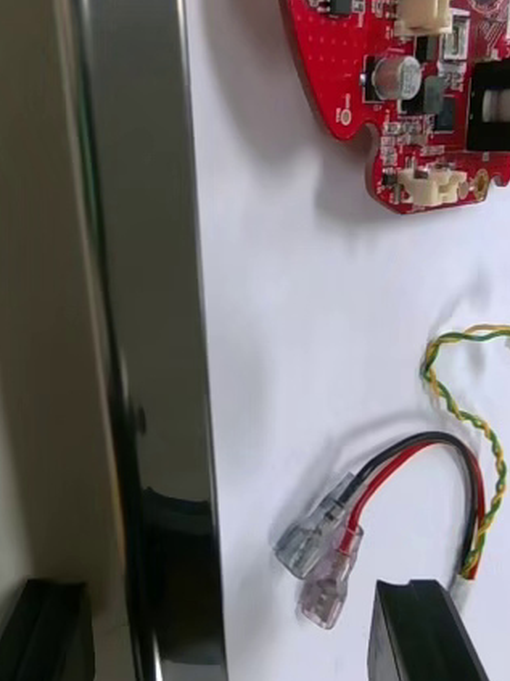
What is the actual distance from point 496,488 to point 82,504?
4.75 inches

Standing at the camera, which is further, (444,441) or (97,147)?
(444,441)

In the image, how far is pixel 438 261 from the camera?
14.0cm

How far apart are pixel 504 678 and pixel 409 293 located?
156 mm

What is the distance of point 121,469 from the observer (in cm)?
8.6

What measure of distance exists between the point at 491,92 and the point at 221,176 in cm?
6.2

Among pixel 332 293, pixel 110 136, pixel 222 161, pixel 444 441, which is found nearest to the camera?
pixel 110 136

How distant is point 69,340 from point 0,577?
0.127 ft

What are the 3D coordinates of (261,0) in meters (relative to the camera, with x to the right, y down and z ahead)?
(0.001, -0.054, 0.097)

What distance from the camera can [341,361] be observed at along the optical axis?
5.14 inches

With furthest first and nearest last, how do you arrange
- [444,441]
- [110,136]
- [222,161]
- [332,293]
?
[444,441] > [332,293] > [222,161] > [110,136]

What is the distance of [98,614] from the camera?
0.111 m

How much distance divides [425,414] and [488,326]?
1.07 inches

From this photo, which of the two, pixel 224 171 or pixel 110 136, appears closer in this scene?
pixel 110 136

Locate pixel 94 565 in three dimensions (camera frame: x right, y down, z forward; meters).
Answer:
(-0.027, 0.037, 0.108)

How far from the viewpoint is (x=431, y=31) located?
0.105 meters

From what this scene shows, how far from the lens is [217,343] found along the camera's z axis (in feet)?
0.364

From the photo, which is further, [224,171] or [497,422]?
[497,422]

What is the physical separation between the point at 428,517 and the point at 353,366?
5.7 centimetres

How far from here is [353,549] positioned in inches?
5.60

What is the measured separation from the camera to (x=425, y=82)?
0.368 ft

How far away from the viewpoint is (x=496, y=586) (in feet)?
0.658

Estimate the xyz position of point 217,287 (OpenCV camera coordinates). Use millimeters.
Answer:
(-6, -9, 107)
